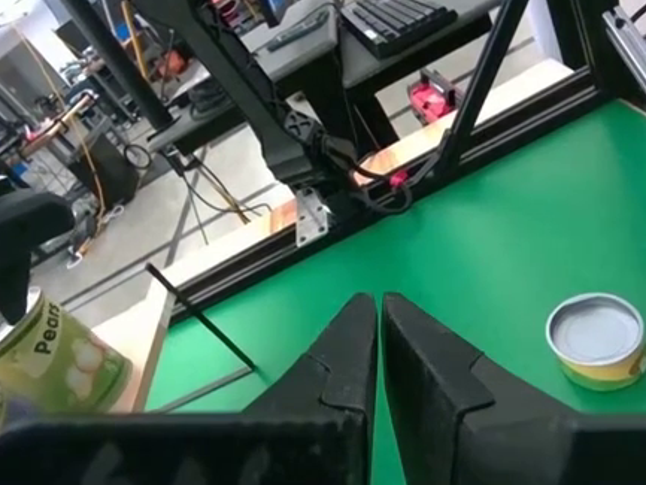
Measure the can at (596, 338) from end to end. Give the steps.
Actual size ≈ 6.8 cm
Endpoints: (588, 295), (607, 390)
Size in the image = √((607 − 588)² + (390 − 295)²) = 97 px
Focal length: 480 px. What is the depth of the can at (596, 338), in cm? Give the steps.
Depth = focal length × actual size / size in the image = 480 × 6.8 / 97 = 33.6 cm
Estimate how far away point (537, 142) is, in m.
0.581
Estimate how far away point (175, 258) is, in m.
2.795
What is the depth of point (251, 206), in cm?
266.4
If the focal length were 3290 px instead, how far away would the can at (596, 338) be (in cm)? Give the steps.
Depth = focal length × actual size / size in the image = 3290 × 6.8 / 97 = 230.6 cm
